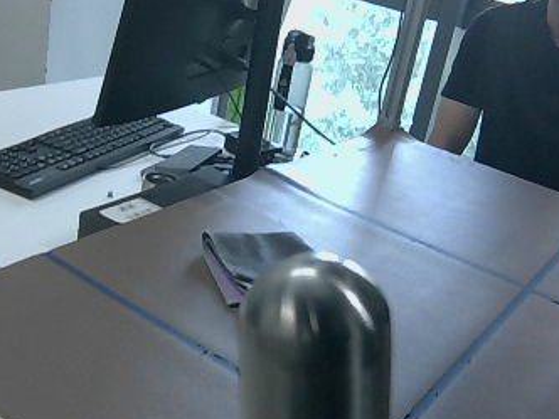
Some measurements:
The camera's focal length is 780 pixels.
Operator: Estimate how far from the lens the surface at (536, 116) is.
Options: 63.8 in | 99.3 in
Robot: 63.8 in
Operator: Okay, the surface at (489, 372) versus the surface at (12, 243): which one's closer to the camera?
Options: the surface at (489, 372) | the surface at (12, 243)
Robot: the surface at (489, 372)
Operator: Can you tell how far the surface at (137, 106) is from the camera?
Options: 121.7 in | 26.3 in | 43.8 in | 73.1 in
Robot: 43.8 in
